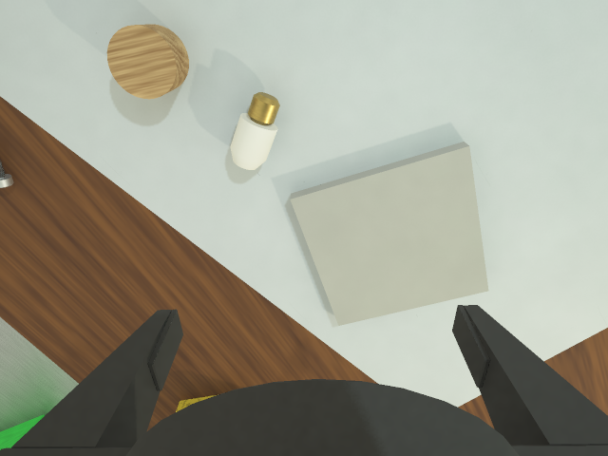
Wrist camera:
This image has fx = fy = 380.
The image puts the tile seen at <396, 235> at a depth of 237 millimeters.
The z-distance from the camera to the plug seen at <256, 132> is 196 millimeters.
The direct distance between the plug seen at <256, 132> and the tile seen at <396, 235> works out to 106 millimeters.
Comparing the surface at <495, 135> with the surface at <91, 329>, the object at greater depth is the surface at <91, 329>.
